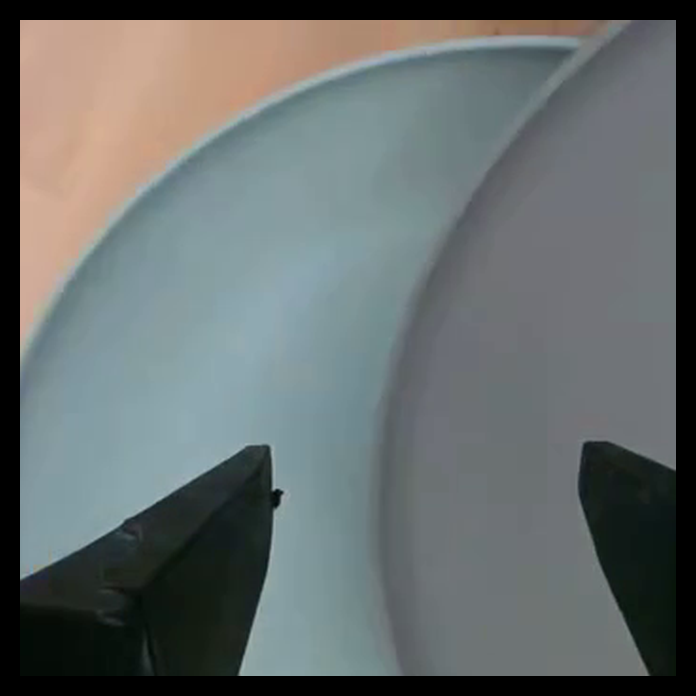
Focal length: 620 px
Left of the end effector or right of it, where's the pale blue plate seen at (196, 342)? left
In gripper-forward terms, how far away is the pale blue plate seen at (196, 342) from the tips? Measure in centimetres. 8.1 centimetres
